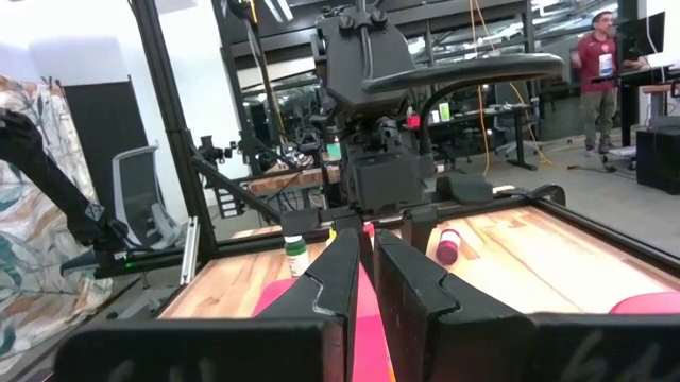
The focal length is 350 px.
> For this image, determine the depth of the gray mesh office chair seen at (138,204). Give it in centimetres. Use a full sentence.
In camera coordinates, the gray mesh office chair seen at (138,204) has a depth of 203.3 centimeters.
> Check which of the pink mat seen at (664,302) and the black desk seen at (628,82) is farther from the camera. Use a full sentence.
In terms of distance to the camera, between the pink mat seen at (664,302) and the black desk seen at (628,82) the larger belongs to the black desk.
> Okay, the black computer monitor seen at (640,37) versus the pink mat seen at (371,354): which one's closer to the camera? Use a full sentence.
Out of the black computer monitor seen at (640,37) and the pink mat seen at (371,354), closest to the camera is the pink mat.
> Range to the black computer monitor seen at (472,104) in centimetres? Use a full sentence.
Looking through the camera, the black computer monitor seen at (472,104) is about 465.1 centimeters away.
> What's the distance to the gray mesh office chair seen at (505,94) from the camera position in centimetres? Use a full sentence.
The gray mesh office chair seen at (505,94) has a depth from the camera of 448.0 centimeters.
